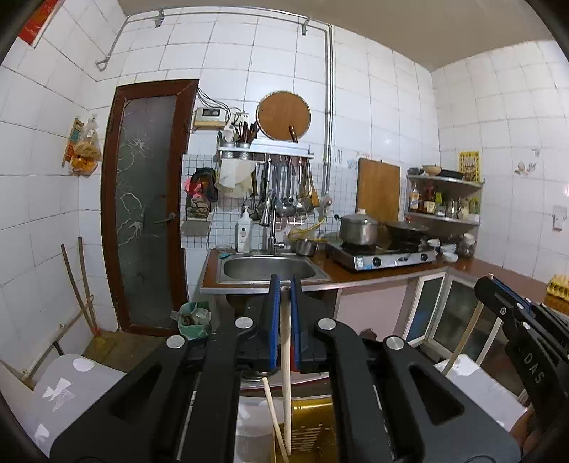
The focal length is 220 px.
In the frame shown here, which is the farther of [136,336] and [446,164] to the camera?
[446,164]

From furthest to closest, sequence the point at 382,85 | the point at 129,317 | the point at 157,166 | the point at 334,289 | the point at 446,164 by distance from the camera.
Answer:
1. the point at 446,164
2. the point at 382,85
3. the point at 129,317
4. the point at 157,166
5. the point at 334,289

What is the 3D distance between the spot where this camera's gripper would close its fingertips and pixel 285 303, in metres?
0.014

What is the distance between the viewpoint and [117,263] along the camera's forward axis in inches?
47.44

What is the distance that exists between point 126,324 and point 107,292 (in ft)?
1.009

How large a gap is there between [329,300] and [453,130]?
6.612 feet

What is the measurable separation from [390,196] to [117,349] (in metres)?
2.407

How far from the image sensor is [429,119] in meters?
1.667

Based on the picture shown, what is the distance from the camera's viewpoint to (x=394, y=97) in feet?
5.011

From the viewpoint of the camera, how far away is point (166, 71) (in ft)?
3.491

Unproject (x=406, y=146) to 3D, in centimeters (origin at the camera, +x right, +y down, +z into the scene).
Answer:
(106.9, -70.7, 162.1)

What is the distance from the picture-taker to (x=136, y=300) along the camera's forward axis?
1293mm

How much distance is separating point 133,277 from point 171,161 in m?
0.853

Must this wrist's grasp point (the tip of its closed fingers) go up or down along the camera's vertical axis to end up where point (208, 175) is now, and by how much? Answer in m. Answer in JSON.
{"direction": "up", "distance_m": 0.332}

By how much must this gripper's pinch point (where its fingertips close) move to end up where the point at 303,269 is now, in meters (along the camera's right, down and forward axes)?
(0.095, 0.182, 0.974)

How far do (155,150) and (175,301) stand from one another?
3.363ft

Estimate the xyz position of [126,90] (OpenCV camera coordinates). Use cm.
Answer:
(-110.0, -94.7, 100.9)

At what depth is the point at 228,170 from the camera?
1.139 m

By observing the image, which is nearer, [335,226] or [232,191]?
[232,191]

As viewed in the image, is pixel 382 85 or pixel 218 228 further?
pixel 382 85

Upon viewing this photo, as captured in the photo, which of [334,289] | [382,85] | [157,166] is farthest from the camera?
[382,85]

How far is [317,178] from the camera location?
4.721 ft

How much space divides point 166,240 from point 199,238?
0.232 meters

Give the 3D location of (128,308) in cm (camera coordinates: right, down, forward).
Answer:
(-119.0, 62.4, 128.0)

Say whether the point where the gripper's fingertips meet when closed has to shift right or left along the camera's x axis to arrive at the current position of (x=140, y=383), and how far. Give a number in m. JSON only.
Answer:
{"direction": "left", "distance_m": 0.043}

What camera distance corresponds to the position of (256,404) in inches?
12.23

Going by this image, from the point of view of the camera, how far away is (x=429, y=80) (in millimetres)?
1618
